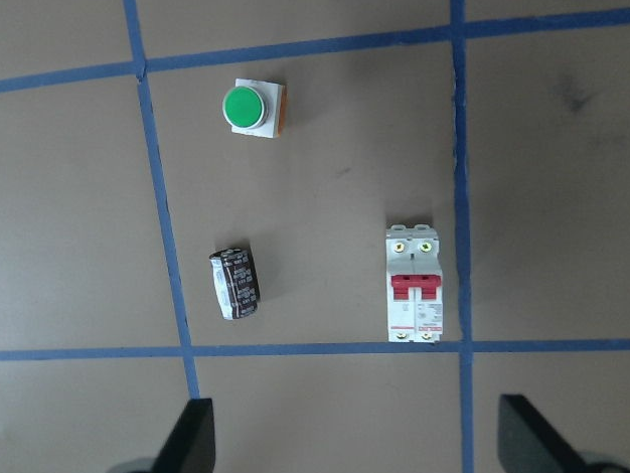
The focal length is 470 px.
Question: Guess how far the surface at <74, 274> is from the lens. Use m.
Answer: Approx. 0.414 m

Question: What's the z-distance of the surface at <15, 199> from the camera? Use m.
Answer: Approx. 0.405 m

Question: What depth would a depth sensor at the camera report for the surface at <503, 201>? Use m.
Answer: Approx. 0.342 m

Question: Estimate, in the real 3D scene, the distance from the surface at <74, 274> to the surface at <461, 339>. Use m.
Answer: Approx. 0.336 m

Question: depth of the surface at <434, 229>
Use m.
Answer: Approx. 0.343 m

Question: What distance separates the surface at <119, 415> from the camera? Use m.
Answer: Approx. 0.444 m

Question: What is the true 3D distance from the surface at <379, 315> to the surface at <503, 201>? Use m.
Answer: Approx. 0.130 m

Question: Let me check the distance from the surface at <119, 415> to the surface at <15, 199>. Use m.
Answer: Approx. 0.219 m

